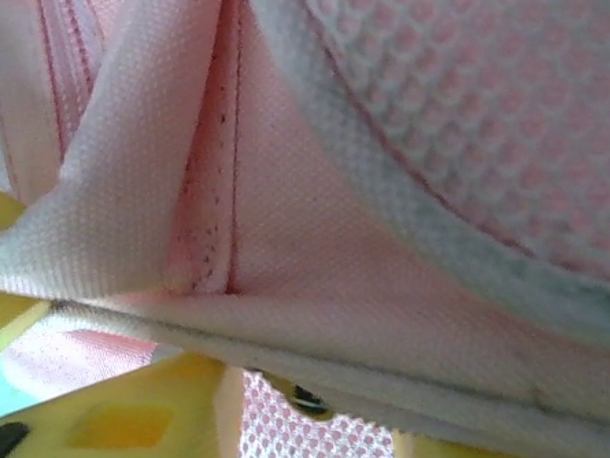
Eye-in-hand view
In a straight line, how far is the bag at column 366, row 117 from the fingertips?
About 0.049 metres
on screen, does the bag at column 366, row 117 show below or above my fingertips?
Above
